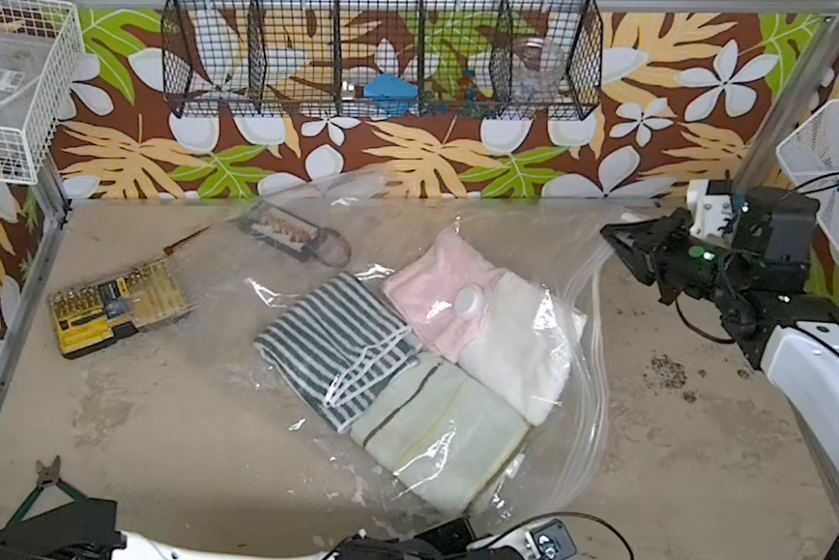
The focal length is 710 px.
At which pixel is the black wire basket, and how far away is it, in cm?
(256, 40), 98.5 cm
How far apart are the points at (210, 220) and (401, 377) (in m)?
0.446
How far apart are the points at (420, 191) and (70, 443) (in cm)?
69.4
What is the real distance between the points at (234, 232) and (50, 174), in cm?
33.7
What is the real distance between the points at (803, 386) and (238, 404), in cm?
67.9
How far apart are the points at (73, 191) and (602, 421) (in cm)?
95.8
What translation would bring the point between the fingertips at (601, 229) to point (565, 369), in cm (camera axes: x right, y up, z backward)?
-3.8, -16.9, -1.7
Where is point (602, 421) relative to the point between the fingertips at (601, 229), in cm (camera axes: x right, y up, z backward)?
-0.1, -22.7, 0.6
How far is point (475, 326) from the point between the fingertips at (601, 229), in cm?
23.6
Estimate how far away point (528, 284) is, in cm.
92.0
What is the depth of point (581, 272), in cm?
82.0
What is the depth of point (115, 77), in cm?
107.6
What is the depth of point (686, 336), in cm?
72.7
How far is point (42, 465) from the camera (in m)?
0.931
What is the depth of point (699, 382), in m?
1.020
